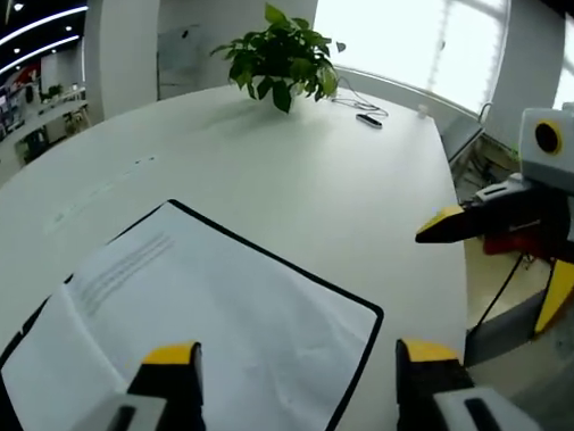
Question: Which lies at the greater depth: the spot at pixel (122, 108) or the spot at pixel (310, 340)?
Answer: the spot at pixel (122, 108)

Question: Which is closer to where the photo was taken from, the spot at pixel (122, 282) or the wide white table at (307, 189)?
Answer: the spot at pixel (122, 282)

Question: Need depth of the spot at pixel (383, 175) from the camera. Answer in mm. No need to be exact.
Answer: 463mm

